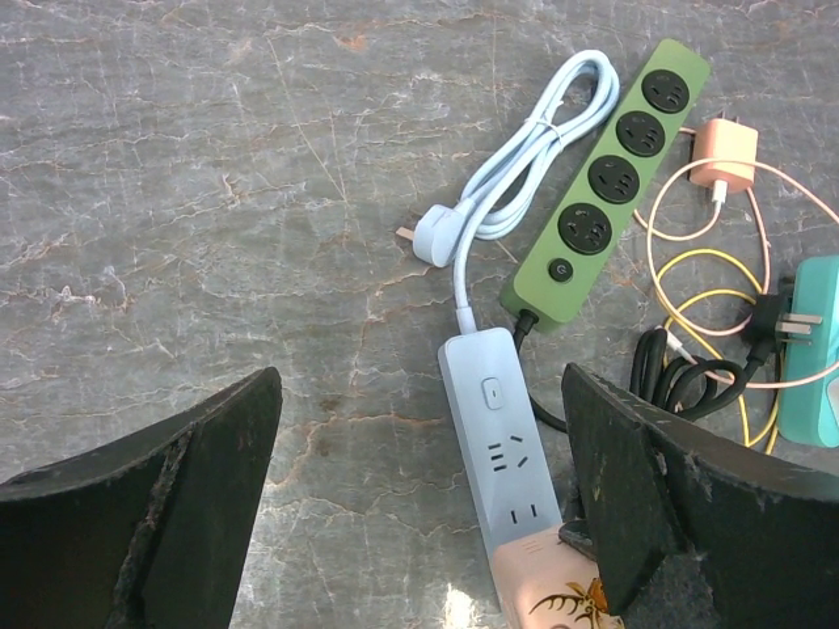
(1) Which of the two gets the larger horizontal pixel coordinate, the green power strip near 555,278 or the blue power strip near 808,418?
Solution: The blue power strip.
(2) From the camera's view, to sweep the blue power strip near 808,418 away from the gripper, do you sweep to the right?
Solution: Yes.
